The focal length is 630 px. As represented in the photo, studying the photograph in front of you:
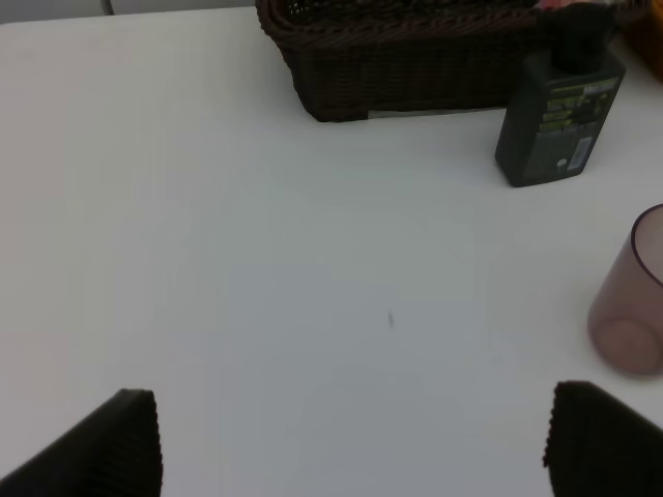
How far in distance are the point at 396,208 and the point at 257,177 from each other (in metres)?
0.118

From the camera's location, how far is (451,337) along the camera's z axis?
42.7 cm

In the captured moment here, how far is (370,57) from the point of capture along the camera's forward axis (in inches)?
19.55

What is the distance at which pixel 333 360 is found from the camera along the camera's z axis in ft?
1.365

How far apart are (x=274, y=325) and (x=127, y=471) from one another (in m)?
0.331

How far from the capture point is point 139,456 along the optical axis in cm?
10.7

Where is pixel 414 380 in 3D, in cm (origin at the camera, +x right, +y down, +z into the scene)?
(5.5, 8.8, 40.7)

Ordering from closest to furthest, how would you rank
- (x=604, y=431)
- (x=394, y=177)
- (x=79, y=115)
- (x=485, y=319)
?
(x=604, y=431)
(x=485, y=319)
(x=394, y=177)
(x=79, y=115)

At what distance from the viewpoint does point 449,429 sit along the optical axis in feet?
1.271

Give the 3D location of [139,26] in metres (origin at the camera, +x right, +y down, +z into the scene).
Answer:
(-0.197, -0.225, 0.658)

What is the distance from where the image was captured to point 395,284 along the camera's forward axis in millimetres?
455

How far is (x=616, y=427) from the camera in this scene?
0.097 meters

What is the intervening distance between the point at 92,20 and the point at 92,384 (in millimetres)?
426

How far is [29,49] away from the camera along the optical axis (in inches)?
24.92

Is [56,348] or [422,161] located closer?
[56,348]

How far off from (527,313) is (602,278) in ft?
0.219

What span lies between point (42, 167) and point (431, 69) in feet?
1.084

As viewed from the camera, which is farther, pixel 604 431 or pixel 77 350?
pixel 77 350

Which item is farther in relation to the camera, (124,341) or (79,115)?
(79,115)

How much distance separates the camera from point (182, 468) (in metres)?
0.372

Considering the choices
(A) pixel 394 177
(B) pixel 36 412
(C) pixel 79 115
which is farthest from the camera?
(C) pixel 79 115

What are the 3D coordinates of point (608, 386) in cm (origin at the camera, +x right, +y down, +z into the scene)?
(17.7, 9.1, 40.5)

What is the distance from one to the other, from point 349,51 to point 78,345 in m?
0.292
